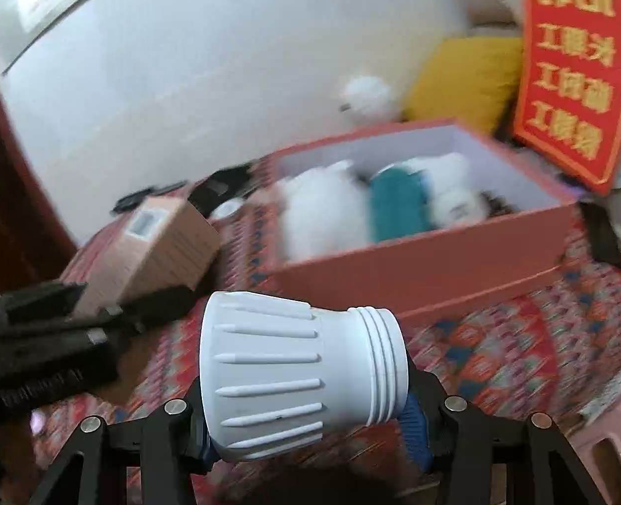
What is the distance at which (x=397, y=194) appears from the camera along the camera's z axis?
0.376 metres

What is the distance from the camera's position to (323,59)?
0.844 meters

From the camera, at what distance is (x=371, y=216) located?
389mm

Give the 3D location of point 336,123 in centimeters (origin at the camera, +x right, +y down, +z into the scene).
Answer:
(8.4, -43.8, 97.4)

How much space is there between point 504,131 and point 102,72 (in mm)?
1294

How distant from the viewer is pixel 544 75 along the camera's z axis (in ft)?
1.508

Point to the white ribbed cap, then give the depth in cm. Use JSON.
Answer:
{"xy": [293, 379], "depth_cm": 8.0}

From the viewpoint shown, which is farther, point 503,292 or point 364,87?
point 364,87

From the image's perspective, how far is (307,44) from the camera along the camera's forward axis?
810mm

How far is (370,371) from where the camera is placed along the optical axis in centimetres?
8.6

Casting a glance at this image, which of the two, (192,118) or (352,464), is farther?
(192,118)

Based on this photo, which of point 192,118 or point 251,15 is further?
point 192,118

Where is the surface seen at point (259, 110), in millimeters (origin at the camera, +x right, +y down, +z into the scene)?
(-168, -468, 928)

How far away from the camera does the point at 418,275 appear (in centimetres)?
29.9

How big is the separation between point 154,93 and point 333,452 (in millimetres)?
1085

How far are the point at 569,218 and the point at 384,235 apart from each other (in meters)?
0.245

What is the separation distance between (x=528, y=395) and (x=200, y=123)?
109.4 cm

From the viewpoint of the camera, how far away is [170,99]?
0.857 meters
